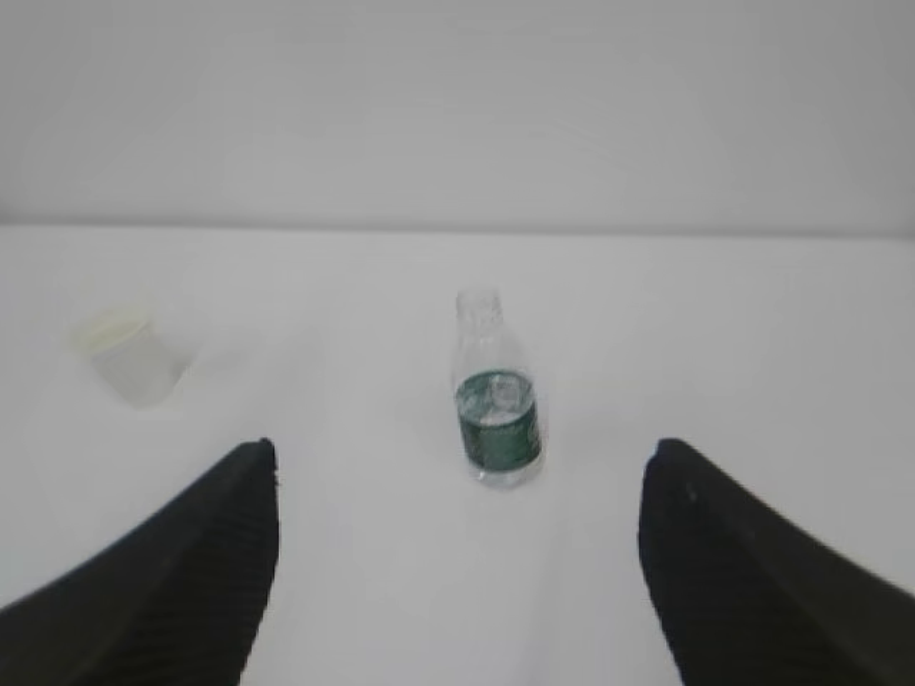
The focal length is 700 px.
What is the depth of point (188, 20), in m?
0.707
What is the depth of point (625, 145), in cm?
72.3
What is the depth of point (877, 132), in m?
0.669
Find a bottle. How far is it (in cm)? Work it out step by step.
Pixel: (491, 375)
Edge pixels: (455, 394), (533, 381)
Size in the image = √((533 - 455)² + (394 - 381)²) = 79 px
Real size ≈ 5.6 cm
Depth = focal length × real size / size in the image = 700 × 5.6 / 79 = 49.6 cm
